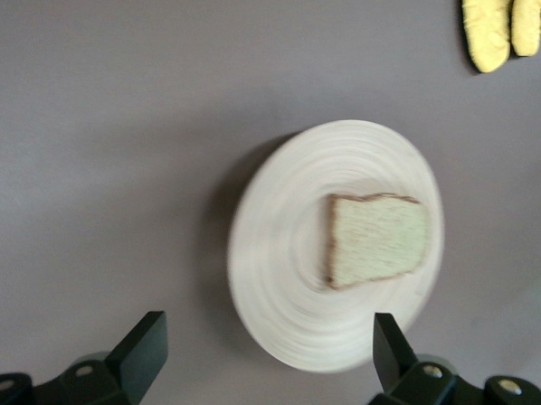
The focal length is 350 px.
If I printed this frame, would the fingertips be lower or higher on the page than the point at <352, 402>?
higher
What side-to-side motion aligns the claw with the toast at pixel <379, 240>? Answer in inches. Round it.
5 inches to the right
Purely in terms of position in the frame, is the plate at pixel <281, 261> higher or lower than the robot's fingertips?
higher
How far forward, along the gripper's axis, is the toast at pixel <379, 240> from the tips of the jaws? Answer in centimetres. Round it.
28 centimetres
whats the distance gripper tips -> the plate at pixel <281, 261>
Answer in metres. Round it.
0.24 metres
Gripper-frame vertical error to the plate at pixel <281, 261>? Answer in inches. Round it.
1 inch down
